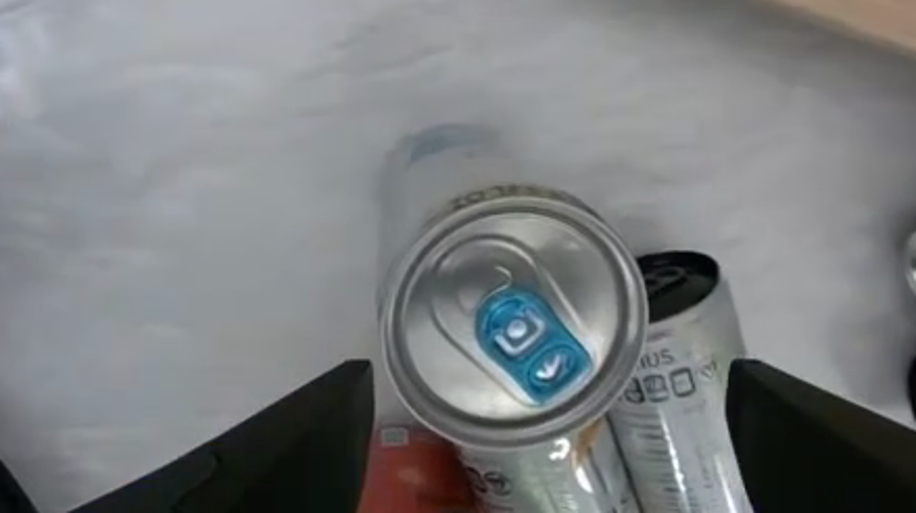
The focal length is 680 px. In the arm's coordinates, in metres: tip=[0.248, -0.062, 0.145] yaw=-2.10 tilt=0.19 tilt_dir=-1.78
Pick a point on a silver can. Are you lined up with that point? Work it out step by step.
Silver can: at (553, 489)
Going straight down, the gripper lands at: (502, 313)
Offset right in the picture ≈ 0.031 m
Offset up in the picture ≈ -0.091 m
Picture right, in the arm's axes = (cos(yaw), sin(yaw)) = (cos(-2.10), sin(-2.10)) = (-0.505, -0.863)
Picture up, in the arm's axes = (-sin(yaw), cos(yaw)) = (0.863, -0.505)
Move = offset right · picture right + offset up · picture up = 0.031 · (-0.505, -0.863) + (-0.091) · (0.863, -0.505) = (-0.094, 0.019) m
Target = tip + move = (0.248, -0.062) + (-0.094, 0.019) = (0.154, -0.043) m
Length of the move = √((-0.094)² + 0.019²) = 0.096 m
Lined up (within 0.02 m)? 0.096 ≥ 0.02, so no
